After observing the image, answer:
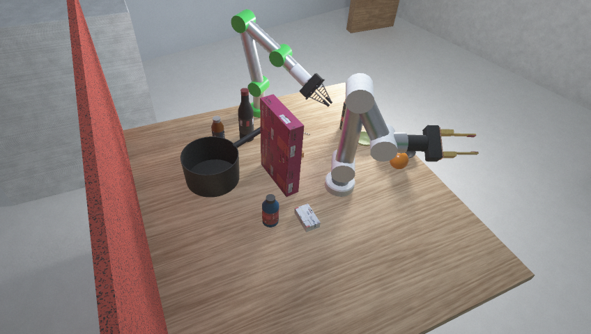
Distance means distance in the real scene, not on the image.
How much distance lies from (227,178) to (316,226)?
346 millimetres

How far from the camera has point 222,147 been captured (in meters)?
1.419

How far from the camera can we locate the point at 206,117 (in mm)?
1657

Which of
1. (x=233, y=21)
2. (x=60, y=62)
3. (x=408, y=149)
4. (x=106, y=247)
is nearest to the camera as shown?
(x=106, y=247)

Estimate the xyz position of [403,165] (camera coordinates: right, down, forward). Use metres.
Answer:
(0.412, -0.004, 1.449)

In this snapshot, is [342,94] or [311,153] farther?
[342,94]

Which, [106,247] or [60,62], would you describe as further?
[60,62]

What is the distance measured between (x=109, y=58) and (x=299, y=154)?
118.9 centimetres

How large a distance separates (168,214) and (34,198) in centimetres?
138.8

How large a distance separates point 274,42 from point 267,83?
0.195 metres

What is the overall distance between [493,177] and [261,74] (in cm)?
178.7

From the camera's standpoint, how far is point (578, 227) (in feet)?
7.347

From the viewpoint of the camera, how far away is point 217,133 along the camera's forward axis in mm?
1472

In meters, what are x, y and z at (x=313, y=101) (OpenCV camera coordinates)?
(0.084, -0.307, 1.786)

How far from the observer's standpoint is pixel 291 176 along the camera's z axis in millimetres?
1290

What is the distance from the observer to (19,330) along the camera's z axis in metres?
1.656

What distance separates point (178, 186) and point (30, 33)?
997 mm

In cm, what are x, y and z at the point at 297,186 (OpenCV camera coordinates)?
(0.6, 6.8, 134.5)

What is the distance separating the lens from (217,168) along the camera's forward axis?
4.705ft

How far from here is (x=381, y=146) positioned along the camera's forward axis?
1147mm

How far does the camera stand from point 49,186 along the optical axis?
7.054 feet

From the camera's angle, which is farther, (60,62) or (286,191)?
(60,62)

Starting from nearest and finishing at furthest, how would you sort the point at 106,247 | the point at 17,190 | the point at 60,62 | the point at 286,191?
the point at 106,247, the point at 286,191, the point at 60,62, the point at 17,190
